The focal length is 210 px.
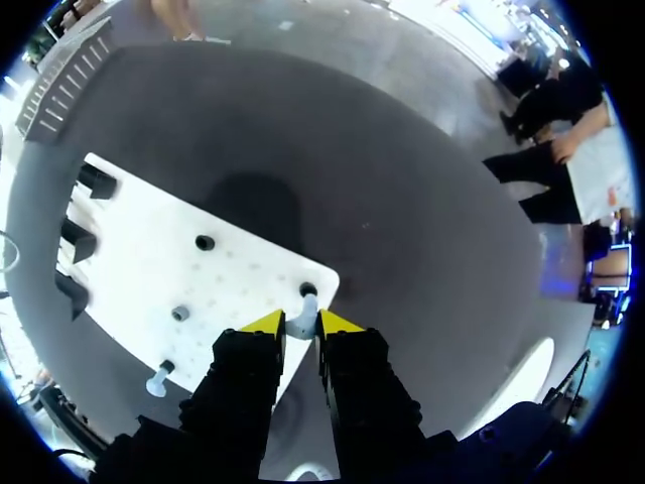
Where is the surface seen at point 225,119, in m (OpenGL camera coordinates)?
(-0.072, 0.099, -0.152)

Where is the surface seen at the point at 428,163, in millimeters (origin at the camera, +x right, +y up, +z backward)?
(112, 68, -172)

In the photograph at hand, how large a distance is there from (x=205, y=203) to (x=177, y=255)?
0.149 ft

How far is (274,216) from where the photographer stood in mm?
154

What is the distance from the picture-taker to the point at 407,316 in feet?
0.536

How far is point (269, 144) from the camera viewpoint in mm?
156

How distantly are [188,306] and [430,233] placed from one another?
0.210 m

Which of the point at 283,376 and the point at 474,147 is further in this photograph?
the point at 474,147

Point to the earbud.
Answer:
[299,321]

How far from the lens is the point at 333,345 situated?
0.292ft

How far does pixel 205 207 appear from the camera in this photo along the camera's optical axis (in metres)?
0.148

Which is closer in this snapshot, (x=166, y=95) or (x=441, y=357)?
(x=166, y=95)

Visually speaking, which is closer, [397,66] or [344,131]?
[344,131]

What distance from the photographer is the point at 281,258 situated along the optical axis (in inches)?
5.83

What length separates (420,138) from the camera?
6.79 inches

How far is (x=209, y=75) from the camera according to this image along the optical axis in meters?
0.152

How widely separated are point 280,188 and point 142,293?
5.80 inches

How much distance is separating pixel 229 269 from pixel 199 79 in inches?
7.50
